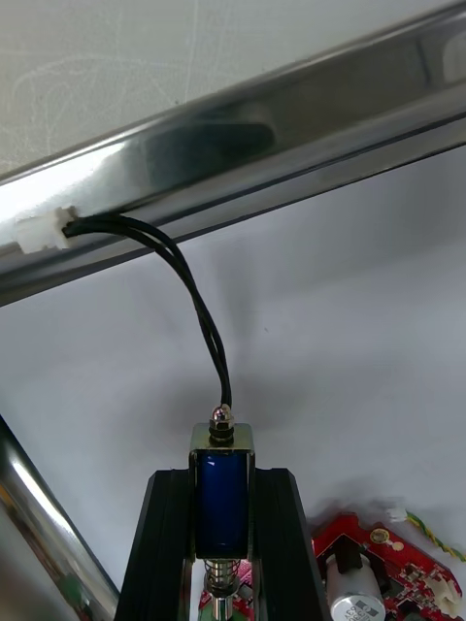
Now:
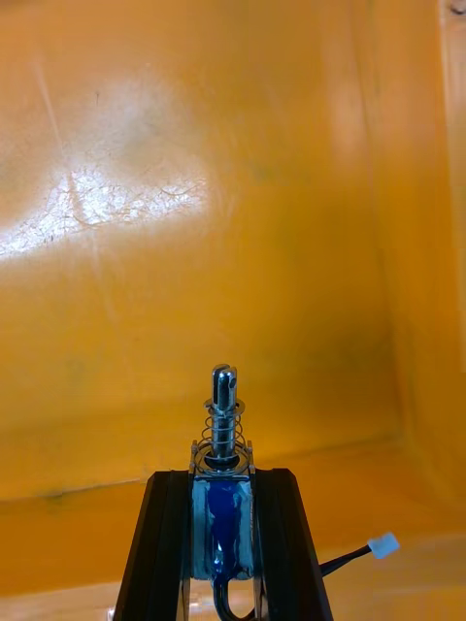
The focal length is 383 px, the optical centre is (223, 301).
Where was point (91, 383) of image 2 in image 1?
out of view
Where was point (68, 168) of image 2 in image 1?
out of view
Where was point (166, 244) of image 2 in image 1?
out of view
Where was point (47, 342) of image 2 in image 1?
out of view
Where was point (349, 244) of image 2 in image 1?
out of view
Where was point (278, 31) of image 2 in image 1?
out of view
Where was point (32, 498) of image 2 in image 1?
out of view
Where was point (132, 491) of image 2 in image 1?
out of view
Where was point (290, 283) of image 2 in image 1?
out of view
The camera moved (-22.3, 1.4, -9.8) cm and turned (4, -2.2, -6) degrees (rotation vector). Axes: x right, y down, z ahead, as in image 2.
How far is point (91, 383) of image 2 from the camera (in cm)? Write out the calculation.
Same point in image 1: out of view, so can't triangulate
Estimated depth: about 22.8 cm
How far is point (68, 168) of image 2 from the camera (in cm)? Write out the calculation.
Same point in image 1: out of view, so can't triangulate
Estimated depth: about 19.5 cm
